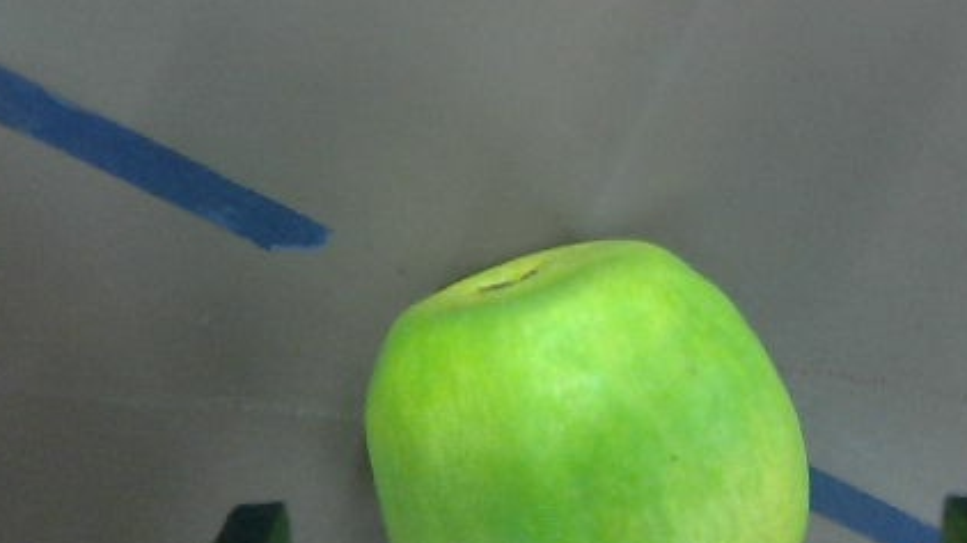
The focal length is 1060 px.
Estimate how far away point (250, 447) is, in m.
0.23
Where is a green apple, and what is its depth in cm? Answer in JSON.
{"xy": [590, 447], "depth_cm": 17.2}
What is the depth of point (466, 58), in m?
0.23
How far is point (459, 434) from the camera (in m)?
0.18
